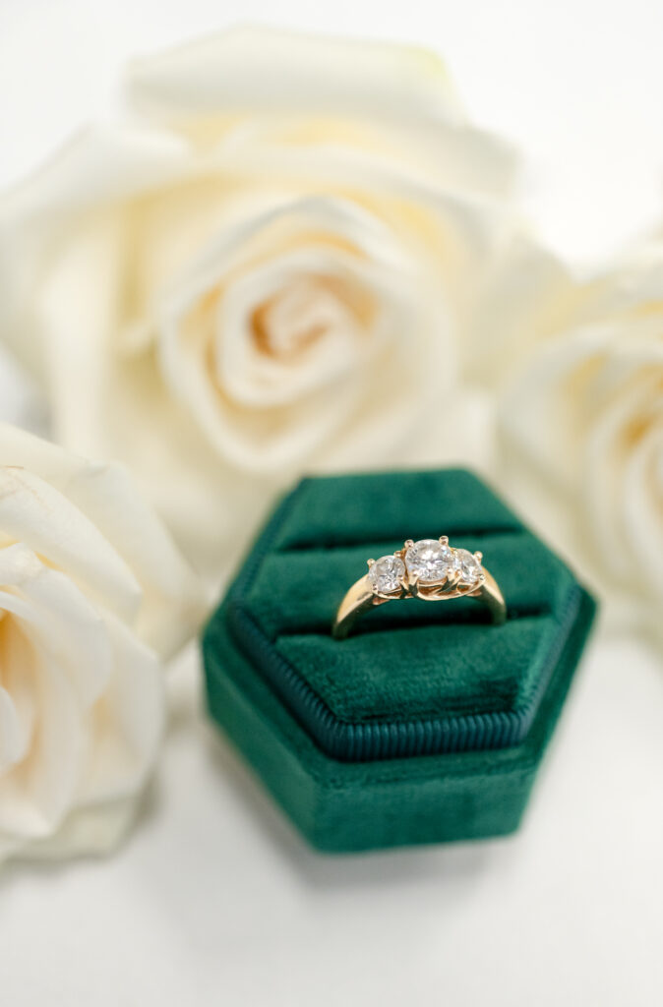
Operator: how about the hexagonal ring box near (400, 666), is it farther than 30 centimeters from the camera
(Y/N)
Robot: N
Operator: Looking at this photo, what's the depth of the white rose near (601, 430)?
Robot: I'd say 21.7 centimeters.
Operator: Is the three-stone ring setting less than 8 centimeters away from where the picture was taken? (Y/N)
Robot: N
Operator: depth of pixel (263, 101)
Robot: It's roughly 21.3 centimeters from the lens.
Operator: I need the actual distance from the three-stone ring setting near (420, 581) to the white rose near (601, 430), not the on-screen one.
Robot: ~4.5 centimeters
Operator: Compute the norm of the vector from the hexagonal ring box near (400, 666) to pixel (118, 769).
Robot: Approximately 3.8 centimeters.
